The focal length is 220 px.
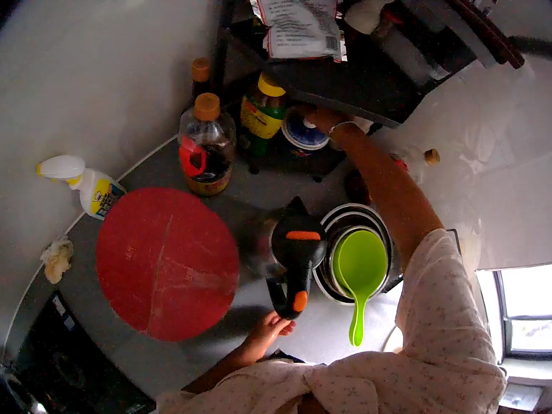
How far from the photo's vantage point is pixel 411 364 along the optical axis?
0.146m

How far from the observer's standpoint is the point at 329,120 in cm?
36.6

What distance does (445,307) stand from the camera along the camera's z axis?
0.518 feet

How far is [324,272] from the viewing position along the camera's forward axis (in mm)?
493

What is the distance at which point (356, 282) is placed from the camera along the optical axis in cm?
52.6

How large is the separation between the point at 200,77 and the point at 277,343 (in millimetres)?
634

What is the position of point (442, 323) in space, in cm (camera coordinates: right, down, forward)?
(16.6, 12.0, 15.0)

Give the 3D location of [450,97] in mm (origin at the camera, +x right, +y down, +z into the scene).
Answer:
(728, -467, 613)

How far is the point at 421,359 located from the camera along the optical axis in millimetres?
142

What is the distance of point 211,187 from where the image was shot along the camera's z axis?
17.45 inches

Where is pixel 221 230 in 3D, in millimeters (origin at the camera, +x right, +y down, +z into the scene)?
(-98, 43, 387)

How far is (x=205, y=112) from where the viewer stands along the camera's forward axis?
10.22 inches

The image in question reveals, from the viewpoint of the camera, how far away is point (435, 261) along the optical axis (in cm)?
19.7
